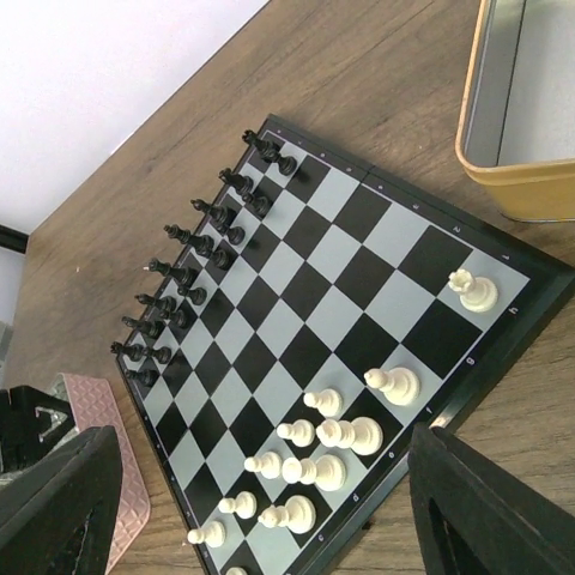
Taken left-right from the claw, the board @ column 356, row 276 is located 2.3 inches right.
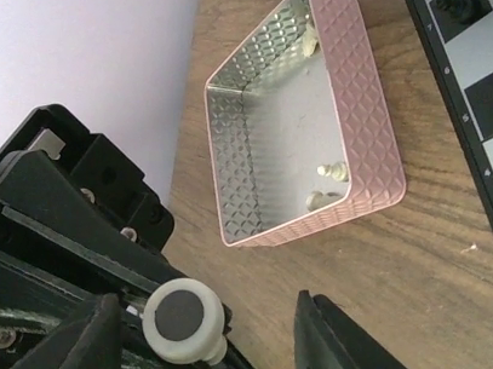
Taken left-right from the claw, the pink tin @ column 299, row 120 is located 3.3 inches right.
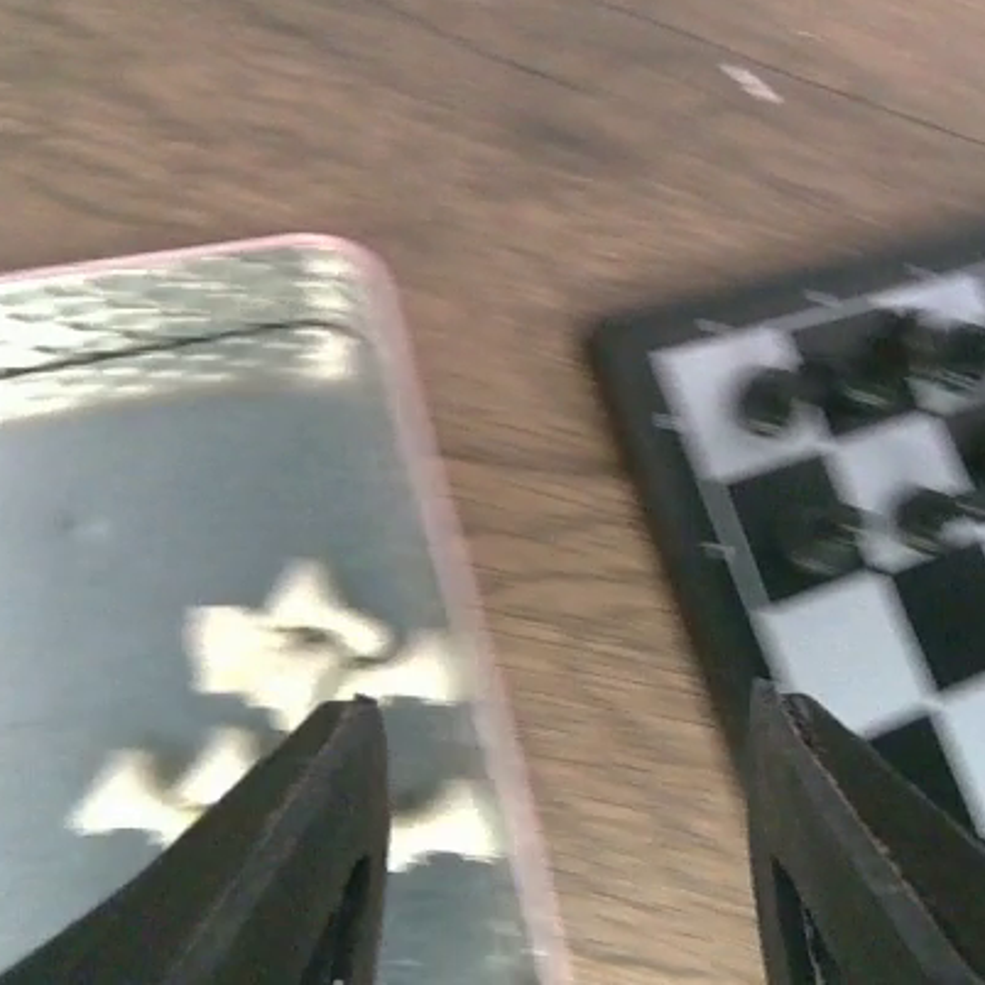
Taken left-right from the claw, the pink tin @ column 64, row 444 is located 4.3 inches left.
